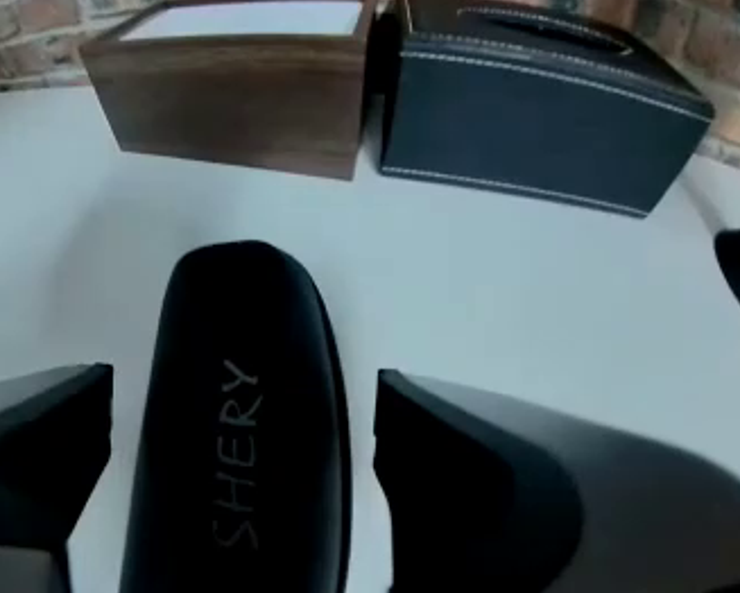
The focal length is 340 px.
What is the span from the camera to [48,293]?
0.501 feet

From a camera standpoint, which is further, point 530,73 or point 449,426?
point 530,73

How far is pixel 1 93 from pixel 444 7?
62.6 centimetres

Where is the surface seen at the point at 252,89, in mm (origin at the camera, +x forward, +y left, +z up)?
(168, 64, 122)

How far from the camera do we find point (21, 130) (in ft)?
0.714

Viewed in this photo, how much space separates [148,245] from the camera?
0.596 ft

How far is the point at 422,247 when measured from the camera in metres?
0.210

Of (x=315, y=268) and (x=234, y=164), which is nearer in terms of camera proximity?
(x=315, y=268)

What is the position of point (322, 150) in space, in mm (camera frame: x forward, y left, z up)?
(207, 27, 93)

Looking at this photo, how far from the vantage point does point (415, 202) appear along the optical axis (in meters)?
0.226

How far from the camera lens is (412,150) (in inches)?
8.30

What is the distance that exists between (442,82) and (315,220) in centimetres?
11.0

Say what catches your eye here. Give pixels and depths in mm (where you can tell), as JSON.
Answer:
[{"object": "wooden box", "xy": [234, 87], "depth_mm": 166}, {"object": "white table", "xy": [521, 288], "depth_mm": 206}, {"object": "black hard glasses case", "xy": [234, 469]}, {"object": "black leather-look box", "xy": [544, 102], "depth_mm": 177}]

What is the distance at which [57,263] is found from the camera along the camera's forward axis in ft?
0.533

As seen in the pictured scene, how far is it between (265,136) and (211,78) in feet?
0.175

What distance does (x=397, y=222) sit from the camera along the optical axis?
0.216 m

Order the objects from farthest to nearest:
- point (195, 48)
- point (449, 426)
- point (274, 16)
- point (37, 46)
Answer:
point (37, 46) → point (274, 16) → point (195, 48) → point (449, 426)

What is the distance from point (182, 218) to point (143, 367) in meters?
0.102
